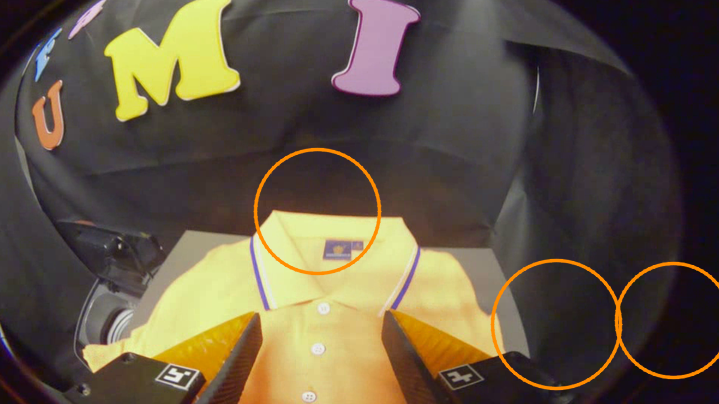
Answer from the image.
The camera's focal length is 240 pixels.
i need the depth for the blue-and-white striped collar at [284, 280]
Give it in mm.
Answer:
170
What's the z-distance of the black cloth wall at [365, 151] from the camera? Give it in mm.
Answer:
530
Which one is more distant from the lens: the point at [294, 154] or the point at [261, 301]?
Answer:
point at [294, 154]
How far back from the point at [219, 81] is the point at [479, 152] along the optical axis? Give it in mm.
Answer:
113
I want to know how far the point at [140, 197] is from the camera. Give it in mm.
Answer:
505
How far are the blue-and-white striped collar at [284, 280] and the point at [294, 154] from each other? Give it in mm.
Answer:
406
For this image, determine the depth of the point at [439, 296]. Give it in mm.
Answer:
174
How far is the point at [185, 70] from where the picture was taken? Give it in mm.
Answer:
331
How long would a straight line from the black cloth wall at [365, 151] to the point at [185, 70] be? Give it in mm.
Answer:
459
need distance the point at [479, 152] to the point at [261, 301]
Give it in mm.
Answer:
521
